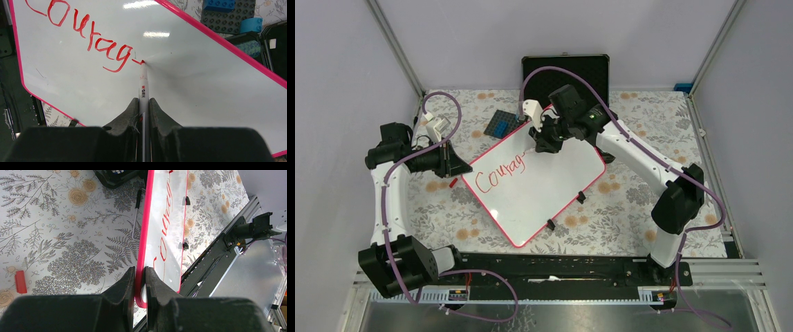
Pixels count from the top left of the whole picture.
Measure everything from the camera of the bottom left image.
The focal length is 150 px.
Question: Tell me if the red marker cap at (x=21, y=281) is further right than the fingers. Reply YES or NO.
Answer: NO

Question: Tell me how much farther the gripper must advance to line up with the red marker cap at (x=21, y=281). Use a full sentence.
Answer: To be level with the red marker cap at (x=21, y=281), the gripper must still advance 0.045 m.

